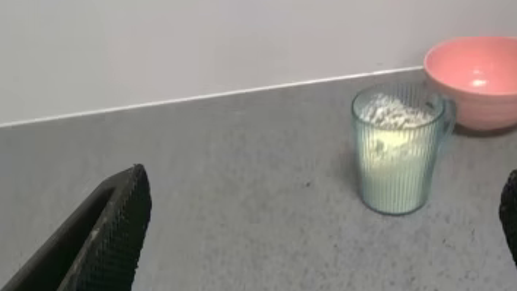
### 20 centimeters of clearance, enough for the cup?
yes

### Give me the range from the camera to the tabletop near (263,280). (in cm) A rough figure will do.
That's 44 centimeters.

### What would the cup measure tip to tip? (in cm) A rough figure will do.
That's around 13 centimeters.

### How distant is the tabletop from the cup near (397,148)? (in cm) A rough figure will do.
Estimated: 17 centimeters.

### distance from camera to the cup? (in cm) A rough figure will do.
Roughly 41 centimeters from the viewpoint.

